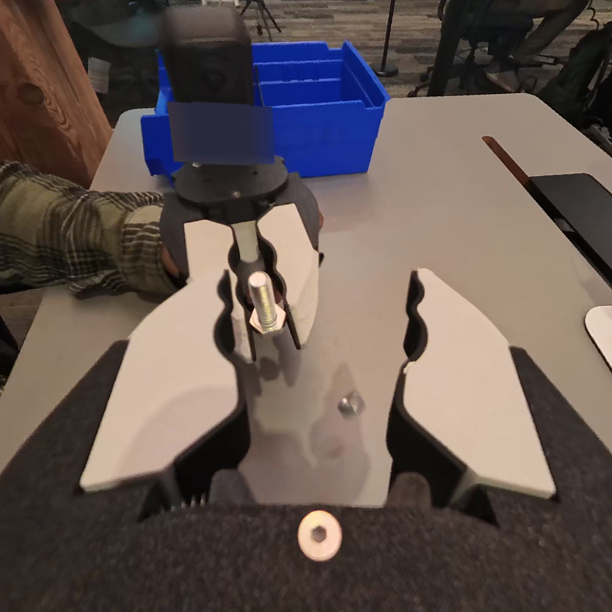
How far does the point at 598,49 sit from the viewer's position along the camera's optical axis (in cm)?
185.1

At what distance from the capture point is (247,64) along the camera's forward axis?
0.587ft

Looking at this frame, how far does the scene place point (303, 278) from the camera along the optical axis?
0.185 m

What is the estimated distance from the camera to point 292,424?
27.8 centimetres

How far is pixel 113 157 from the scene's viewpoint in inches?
20.06

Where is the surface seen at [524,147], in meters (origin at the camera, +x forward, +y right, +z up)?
(0.525, 0.347, 0.252)

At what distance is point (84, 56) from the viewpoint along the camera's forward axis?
6.374 ft

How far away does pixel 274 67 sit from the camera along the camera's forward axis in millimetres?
527

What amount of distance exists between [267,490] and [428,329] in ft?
0.685

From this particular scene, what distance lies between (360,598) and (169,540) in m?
0.027

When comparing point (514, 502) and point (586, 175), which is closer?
point (514, 502)

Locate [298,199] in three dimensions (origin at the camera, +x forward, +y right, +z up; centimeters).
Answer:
(21.8, -0.4, 6.8)

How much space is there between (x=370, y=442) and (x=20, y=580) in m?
0.244

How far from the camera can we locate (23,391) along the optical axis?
11.78 inches

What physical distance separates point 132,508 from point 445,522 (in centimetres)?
4.8

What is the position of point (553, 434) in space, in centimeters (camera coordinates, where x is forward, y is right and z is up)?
(6.7, 4.9, -2.5)

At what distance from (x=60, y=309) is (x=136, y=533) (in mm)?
366

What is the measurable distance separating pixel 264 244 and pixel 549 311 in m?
0.303

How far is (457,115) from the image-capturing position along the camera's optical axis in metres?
0.587
